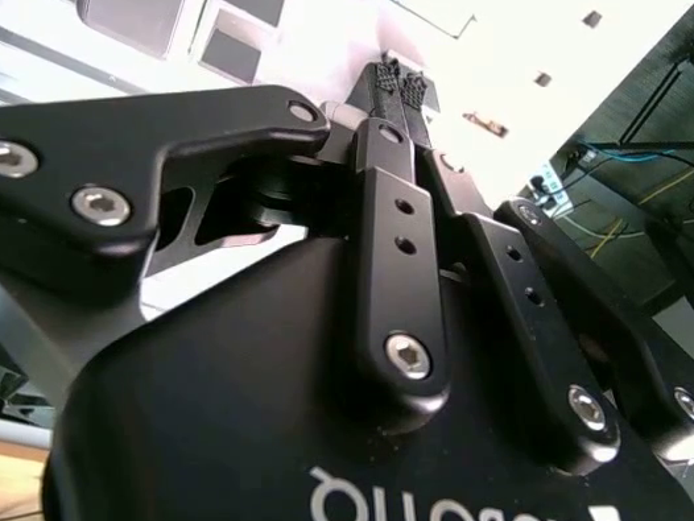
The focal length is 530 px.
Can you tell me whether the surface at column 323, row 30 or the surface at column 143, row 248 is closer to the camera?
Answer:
the surface at column 143, row 248
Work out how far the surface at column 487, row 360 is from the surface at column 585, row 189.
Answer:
1.487 m
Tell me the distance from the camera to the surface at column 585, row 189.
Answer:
1.417 m
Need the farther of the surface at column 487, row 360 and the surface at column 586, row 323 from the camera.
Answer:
the surface at column 586, row 323
